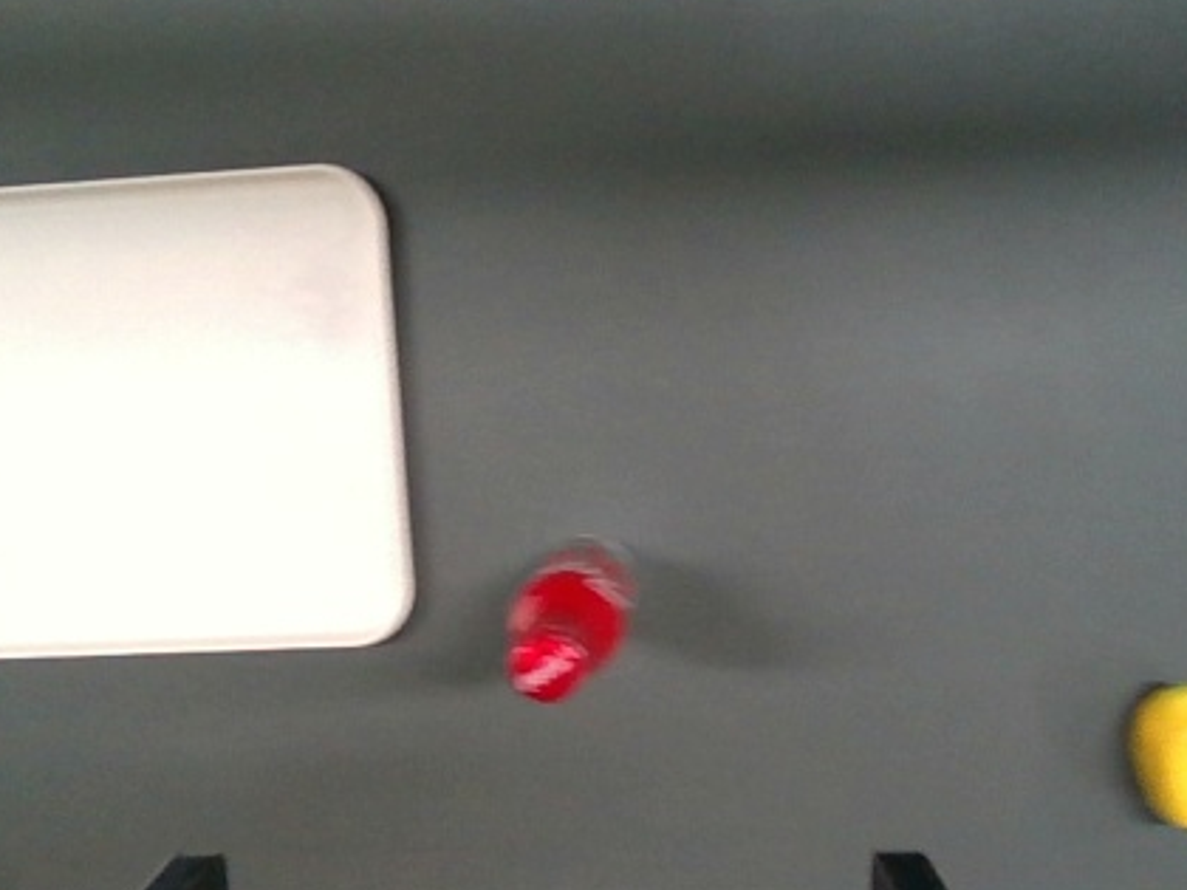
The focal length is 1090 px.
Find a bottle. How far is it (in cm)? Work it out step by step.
Position in the image: (572, 611)
Edges: (521, 588), (615, 651)
Size in the image = √((615 − 521)² + (651 − 588)²) = 113 px
True size ≈ 5.3 cm
Depth = focal length × true size ÷ size in the image = 1090 × 5.3 ÷ 113 = 51.1 cm
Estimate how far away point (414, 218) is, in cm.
59.6
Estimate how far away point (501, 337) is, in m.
0.602
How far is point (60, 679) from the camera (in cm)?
63.9
